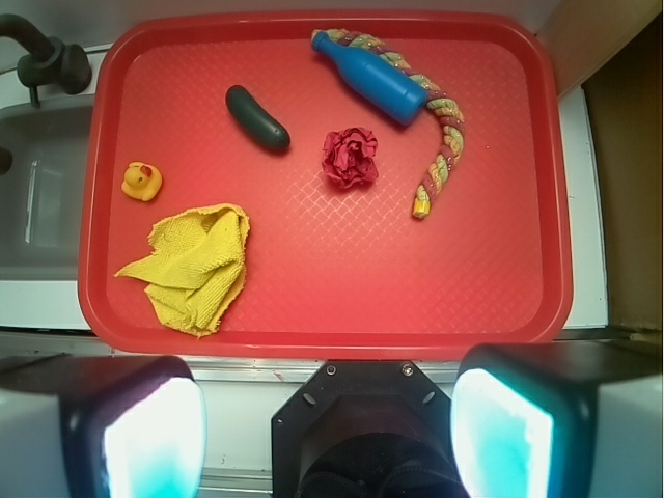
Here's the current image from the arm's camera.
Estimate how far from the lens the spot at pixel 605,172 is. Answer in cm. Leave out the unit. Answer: 28.9
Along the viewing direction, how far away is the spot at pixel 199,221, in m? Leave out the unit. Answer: 0.278
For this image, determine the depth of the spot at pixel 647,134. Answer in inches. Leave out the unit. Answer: 9.3
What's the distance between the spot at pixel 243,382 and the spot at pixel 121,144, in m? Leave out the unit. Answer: 0.247
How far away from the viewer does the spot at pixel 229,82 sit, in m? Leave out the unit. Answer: 0.315
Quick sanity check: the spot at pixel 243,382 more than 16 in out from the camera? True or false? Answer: false
